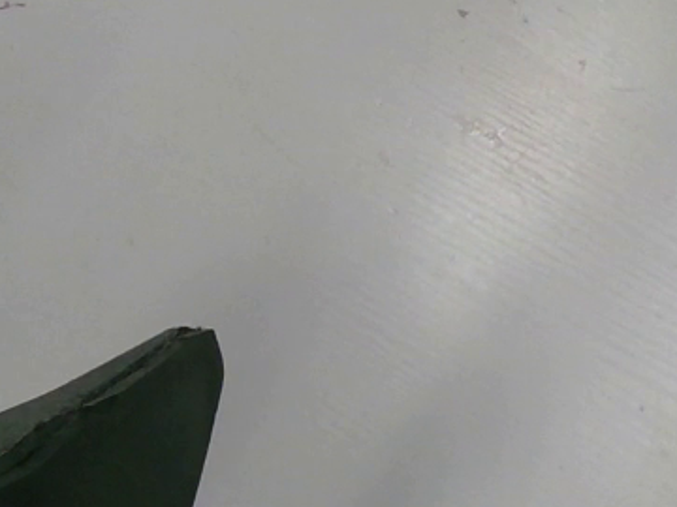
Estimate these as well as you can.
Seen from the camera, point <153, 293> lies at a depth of 0.389 m.
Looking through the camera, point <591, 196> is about 0.370 m away.
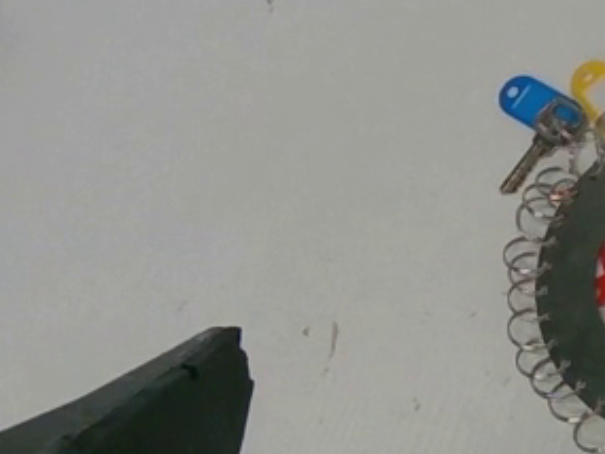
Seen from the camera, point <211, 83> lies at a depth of 0.553 m.
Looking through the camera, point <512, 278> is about 0.405 m away.
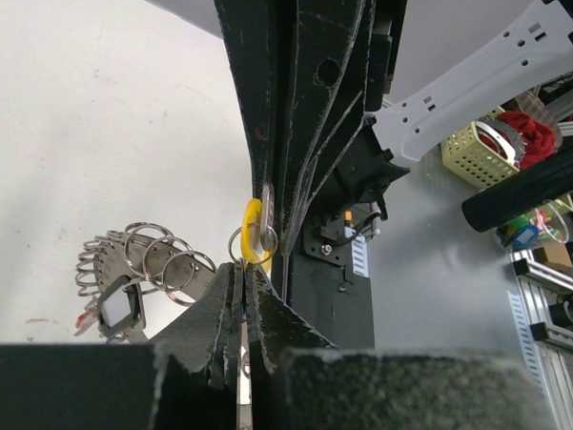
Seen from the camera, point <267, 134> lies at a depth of 0.161 m.
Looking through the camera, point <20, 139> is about 0.402 m away.
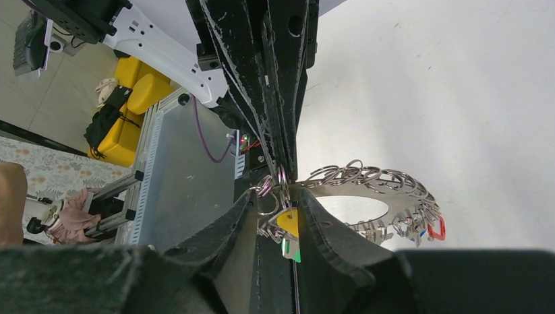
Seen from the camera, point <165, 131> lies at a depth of 0.924 m.
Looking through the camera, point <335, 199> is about 0.475 m away.
